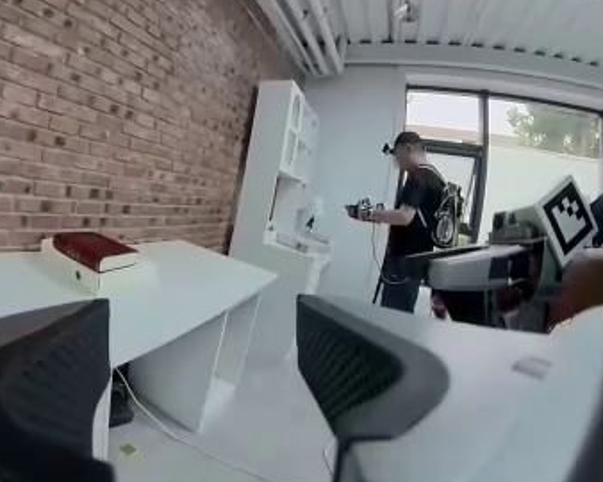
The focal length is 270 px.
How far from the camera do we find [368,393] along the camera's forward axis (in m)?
0.075

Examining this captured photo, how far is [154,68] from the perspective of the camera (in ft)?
2.933

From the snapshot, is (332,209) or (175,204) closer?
(175,204)

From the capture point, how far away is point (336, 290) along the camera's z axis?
10.007 feet

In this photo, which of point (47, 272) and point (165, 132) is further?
point (165, 132)

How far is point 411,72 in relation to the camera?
2.665 metres

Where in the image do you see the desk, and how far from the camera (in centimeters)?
(168, 291), 78.4 centimeters

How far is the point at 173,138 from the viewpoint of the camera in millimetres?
1159

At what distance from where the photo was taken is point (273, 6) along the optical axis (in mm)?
1548

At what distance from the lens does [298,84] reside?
9.032ft

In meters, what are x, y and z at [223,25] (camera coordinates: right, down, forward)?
(-0.399, -1.308, 1.262)

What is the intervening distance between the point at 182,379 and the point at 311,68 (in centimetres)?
303.6

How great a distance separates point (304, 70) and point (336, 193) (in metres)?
1.485

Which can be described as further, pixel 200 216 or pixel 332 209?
pixel 332 209

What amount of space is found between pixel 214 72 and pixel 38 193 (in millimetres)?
1193

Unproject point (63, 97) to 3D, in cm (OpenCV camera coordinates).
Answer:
(-76.6, -44.7, 56.2)

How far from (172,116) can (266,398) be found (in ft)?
5.138

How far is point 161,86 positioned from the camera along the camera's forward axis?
969 mm
